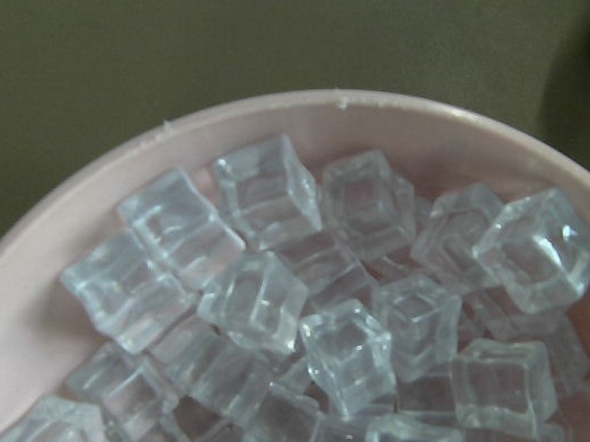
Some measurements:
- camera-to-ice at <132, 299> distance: 140 mm
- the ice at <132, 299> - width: 23 mm
